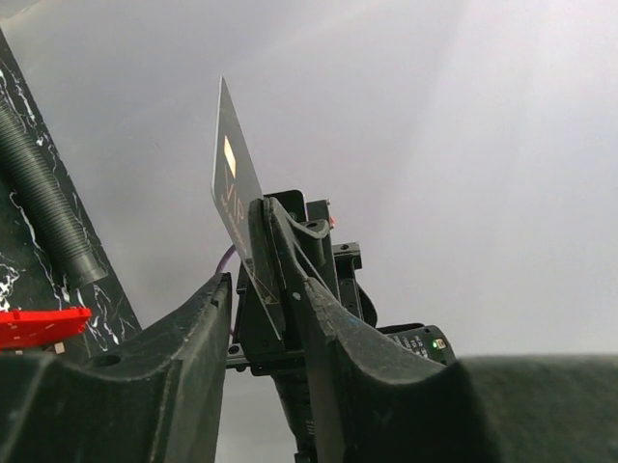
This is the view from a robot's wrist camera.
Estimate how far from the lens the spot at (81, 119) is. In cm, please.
66.9
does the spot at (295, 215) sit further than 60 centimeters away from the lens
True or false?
False.
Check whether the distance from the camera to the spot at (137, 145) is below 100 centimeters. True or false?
True.
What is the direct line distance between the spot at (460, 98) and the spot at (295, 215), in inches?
17.2
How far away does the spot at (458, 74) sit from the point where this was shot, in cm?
63.3
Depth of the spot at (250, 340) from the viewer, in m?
0.201
